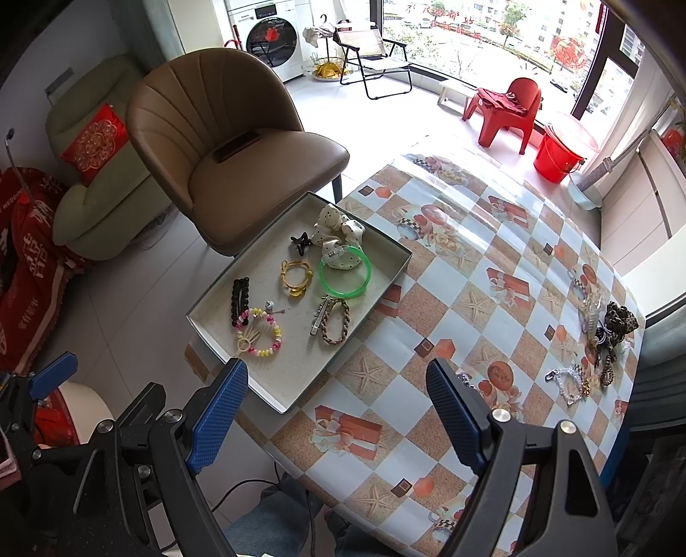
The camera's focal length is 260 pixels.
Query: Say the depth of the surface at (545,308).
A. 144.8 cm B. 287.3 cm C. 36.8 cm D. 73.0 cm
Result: C
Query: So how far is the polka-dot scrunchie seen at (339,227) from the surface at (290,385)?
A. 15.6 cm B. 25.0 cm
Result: B
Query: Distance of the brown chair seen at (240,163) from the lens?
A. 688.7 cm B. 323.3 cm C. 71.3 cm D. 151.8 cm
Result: C
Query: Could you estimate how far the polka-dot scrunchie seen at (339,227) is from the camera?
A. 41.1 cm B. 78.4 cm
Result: A
